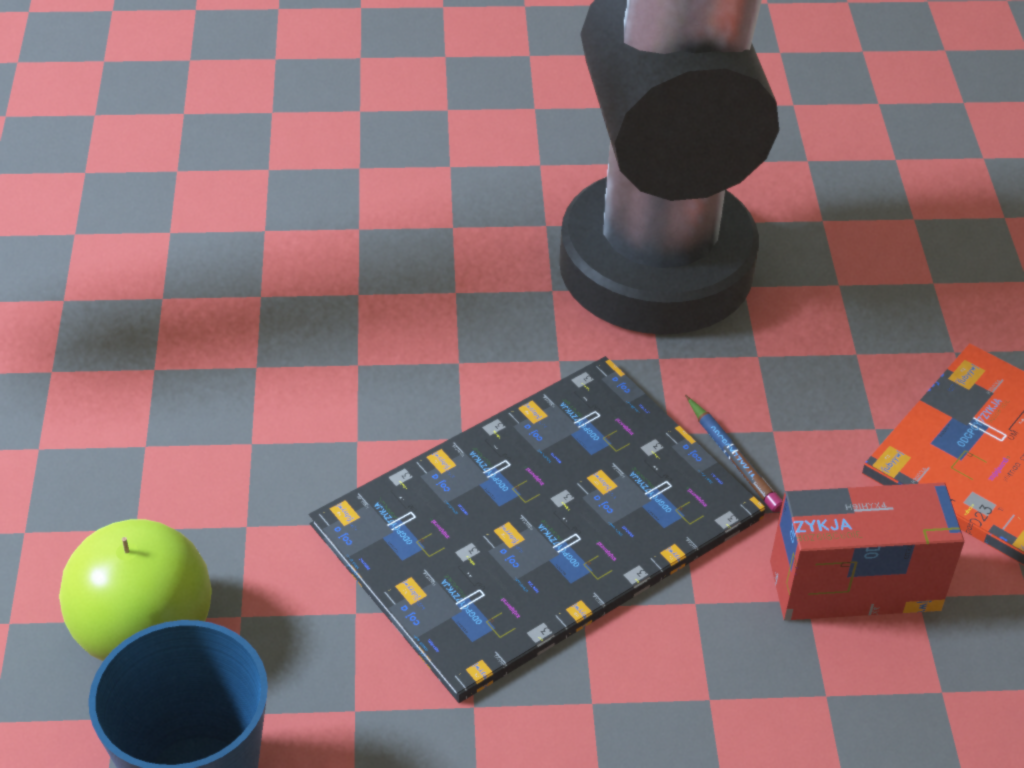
Prompt: Tell me how far into the scene the book near (533, 524) sits, measured from the camera.
Response: 0.97 m

Prompt: Could you estimate how far the pen near (737, 457) is from the camera?
Response: 1.01 m

Prompt: At what distance from the camera does the box near (865, 550) appear?
Response: 0.90 m

Prompt: i need the depth for pixel (1000, 598)
Response: 0.95 m

Prompt: What distance is pixel (586, 467) from the camera at?
Response: 1.00 m

Prompt: Less than 0.64 m between the lens and pixel (962, 381)? True or false?
Response: false

